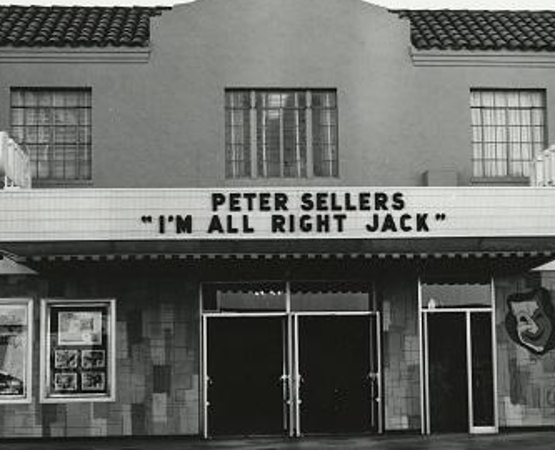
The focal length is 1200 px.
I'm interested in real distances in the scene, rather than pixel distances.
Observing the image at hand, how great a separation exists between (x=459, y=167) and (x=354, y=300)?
2.88 m

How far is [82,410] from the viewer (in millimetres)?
19782

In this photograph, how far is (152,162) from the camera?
20.1 meters

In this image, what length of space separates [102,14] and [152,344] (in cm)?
576

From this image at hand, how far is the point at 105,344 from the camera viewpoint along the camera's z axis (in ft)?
65.4

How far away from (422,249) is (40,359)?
6482mm

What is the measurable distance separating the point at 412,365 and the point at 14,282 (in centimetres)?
673

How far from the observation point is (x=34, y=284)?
788 inches

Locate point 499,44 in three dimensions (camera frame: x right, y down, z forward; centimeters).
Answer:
(378, -309, 2034)

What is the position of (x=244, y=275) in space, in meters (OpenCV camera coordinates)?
(-0.55, 0.85, 20.13)

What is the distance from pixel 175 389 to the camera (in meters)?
19.9

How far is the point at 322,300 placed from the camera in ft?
66.6

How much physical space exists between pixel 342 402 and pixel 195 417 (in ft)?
8.15

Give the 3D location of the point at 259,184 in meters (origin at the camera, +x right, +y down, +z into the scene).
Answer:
(-0.30, -0.68, 19.91)

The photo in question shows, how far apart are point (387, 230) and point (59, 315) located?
226 inches

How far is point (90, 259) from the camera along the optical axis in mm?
18708

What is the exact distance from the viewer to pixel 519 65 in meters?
20.5

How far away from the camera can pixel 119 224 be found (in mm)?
18209
